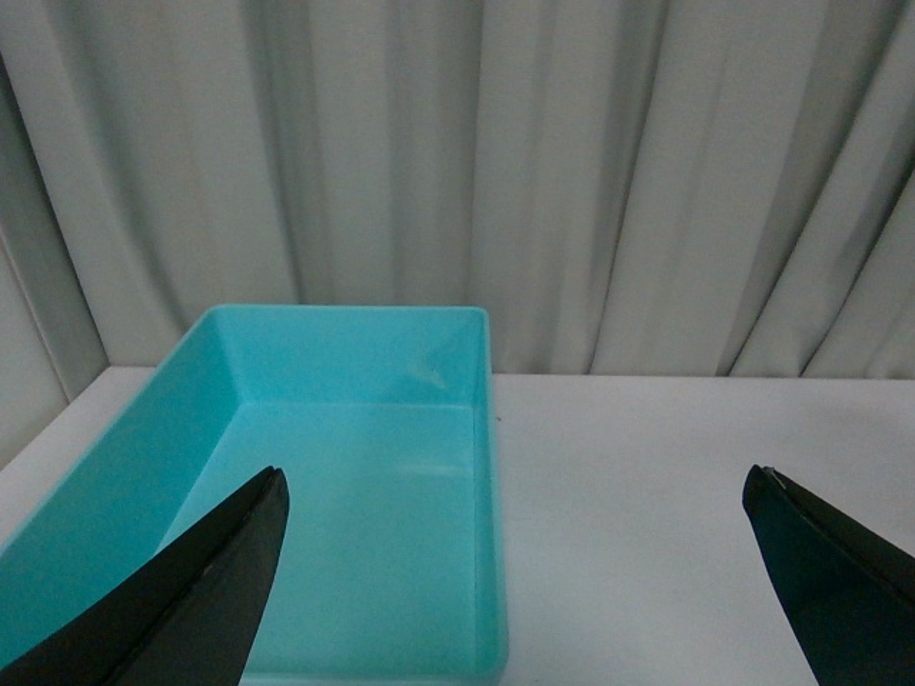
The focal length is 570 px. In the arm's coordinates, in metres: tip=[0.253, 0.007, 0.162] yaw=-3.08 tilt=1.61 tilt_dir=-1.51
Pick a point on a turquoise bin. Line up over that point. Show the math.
Turquoise bin: at (493, 472)
Going straight down, the gripper lands: below the image
Gap right in the image ≈ 0.015 m
Gap up in the image ≈ 0.169 m
Image right, in the arm's axes = (cos(yaw), sin(yaw)) = (cos(-3.08), sin(-3.08)) = (-0.998, -0.062)
Image up, in the arm's axes = (-sin(yaw), cos(yaw)) = (0.062, -0.998)
Move = gap right × image right + gap up × image up = 0.015 × (-0.998, -0.062) + 0.169 × (0.062, -0.998) = (-0.004, -0.170) m
New position = tip + move = (0.253, 0.007) + (-0.004, -0.170) = (0.249, -0.163) m
Distance to move = √((-0.004)² + (-0.170)²) = 0.170 m
Lined up to begin with (within 0.02 m)? 0.170 ≥ 0.02, so no
